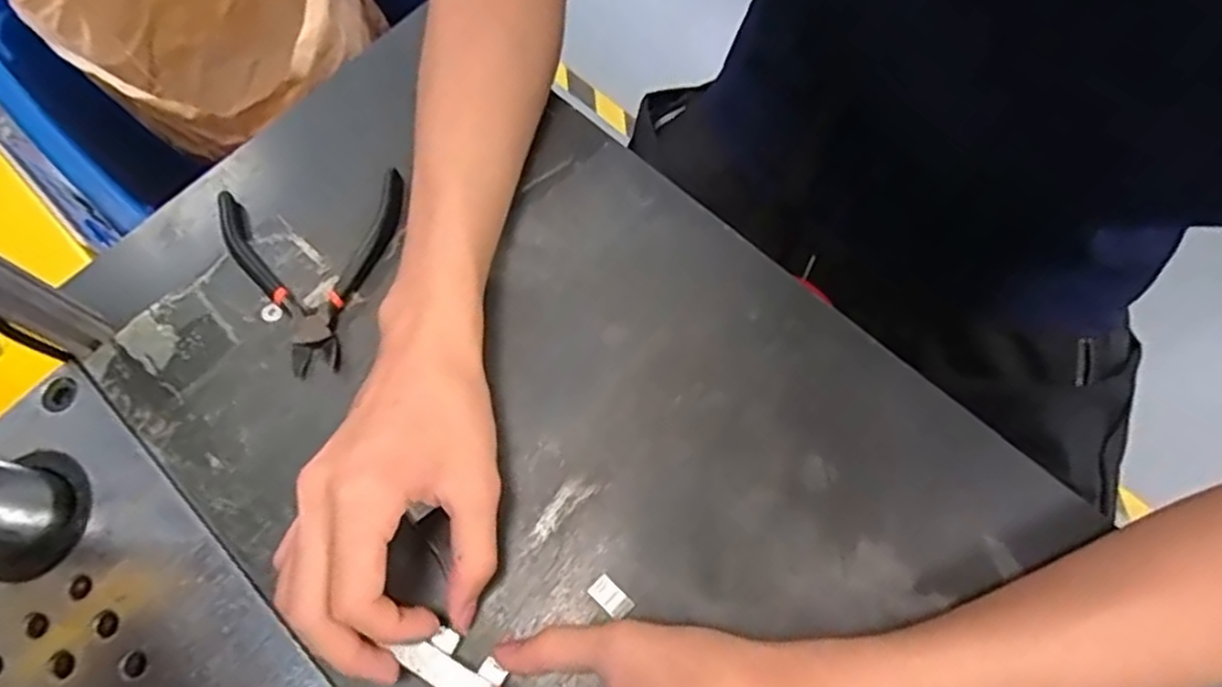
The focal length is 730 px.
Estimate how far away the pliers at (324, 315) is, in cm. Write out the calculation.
Edge pixels: (395, 169), (298, 377)
Real size across the view ≈ 12.6 cm
Size in the image = √((395 - 298)² + (377 - 169)²) = 230 px
Distance = focal length × real size / size in the image = 730 × 12.6 / 230 = 40.0 cm
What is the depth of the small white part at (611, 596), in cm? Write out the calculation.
Edge pixels: (594, 581), (627, 614)
Real size across the view ≈ 2.2 cm
Size in the image = √((627 - 594)² + (614 - 581)²) = 47 px
Distance = focal length × real size / size in the image = 730 × 2.2 / 47 = 34.2 cm
